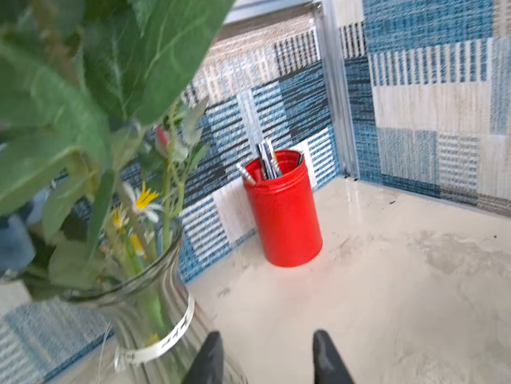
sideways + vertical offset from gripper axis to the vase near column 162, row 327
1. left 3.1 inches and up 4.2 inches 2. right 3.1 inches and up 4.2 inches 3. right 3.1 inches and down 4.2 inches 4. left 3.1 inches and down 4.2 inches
4
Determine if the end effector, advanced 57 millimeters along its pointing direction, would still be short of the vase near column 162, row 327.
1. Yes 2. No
1
